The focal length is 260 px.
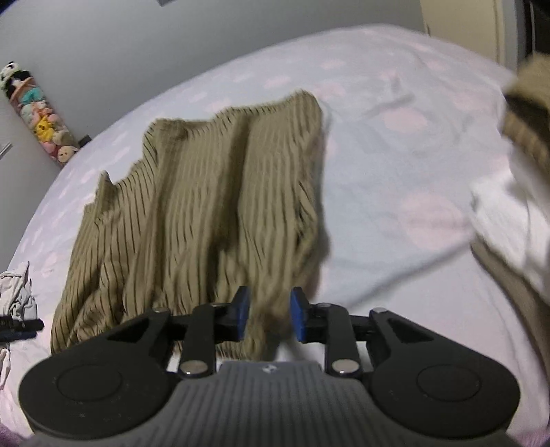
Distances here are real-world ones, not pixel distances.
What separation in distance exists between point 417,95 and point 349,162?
0.728 feet

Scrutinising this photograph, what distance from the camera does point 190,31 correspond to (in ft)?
3.949

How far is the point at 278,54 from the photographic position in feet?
2.461

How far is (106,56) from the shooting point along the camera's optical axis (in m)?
1.214

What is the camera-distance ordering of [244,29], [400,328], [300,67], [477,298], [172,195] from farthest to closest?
[244,29] → [300,67] → [172,195] → [477,298] → [400,328]

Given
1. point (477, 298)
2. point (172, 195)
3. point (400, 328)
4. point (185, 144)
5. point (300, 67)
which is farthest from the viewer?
point (300, 67)

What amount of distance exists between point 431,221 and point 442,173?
0.072 metres

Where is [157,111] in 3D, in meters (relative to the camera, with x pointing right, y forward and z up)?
(-0.399, 0.738, 0.405)

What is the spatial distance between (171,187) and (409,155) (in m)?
0.320

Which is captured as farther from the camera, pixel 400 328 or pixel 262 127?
pixel 262 127

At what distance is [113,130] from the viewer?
0.866 metres

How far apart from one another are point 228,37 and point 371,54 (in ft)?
3.886

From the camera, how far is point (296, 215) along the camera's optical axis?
24.1 centimetres

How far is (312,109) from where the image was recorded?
0.356 metres

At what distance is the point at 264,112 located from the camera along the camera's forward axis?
410mm

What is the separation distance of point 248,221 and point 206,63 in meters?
1.624

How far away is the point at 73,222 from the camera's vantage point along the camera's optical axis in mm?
440

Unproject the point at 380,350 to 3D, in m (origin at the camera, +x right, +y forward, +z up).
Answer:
(0.034, 0.070, -0.039)

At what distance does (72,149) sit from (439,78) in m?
2.498

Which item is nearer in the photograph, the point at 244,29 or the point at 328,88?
the point at 328,88

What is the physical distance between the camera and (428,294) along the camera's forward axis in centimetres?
16.4

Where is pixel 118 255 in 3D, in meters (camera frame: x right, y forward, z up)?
(-0.189, 0.267, -0.030)

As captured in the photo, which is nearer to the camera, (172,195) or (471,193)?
(471,193)
